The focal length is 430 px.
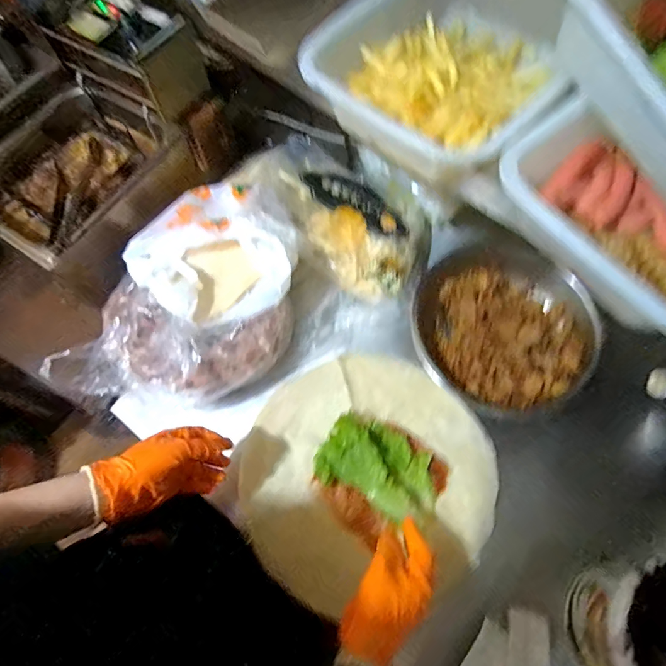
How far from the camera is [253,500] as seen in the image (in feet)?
2.14

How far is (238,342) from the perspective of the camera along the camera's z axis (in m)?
0.68

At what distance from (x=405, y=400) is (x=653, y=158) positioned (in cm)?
45.0

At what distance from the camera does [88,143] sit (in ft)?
2.61

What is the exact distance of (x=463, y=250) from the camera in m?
0.78

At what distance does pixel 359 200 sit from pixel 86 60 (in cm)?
52.8

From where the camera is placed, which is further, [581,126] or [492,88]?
[492,88]

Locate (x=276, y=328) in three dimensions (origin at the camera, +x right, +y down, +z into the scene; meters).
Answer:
(-0.090, -0.007, 0.679)

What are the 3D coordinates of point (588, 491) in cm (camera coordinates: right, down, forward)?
(43.2, 26.7, 72.2)

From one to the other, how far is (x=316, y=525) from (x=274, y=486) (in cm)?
8.5

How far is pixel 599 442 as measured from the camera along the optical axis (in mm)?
737

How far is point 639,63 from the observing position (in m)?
0.39

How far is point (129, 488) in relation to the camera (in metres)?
0.46

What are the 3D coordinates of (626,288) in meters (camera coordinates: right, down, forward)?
(0.268, -0.041, 0.392)

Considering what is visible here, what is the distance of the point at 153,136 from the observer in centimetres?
79.1

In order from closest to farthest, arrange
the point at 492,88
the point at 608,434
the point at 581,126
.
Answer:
the point at 581,126, the point at 492,88, the point at 608,434

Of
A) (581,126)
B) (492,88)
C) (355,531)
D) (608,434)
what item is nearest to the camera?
(581,126)

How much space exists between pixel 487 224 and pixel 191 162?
0.55 m

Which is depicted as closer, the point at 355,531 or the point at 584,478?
the point at 355,531

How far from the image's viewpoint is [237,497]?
652 mm

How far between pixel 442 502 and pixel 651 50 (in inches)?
22.78

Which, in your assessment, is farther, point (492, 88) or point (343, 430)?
point (343, 430)

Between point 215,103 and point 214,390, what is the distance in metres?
0.52
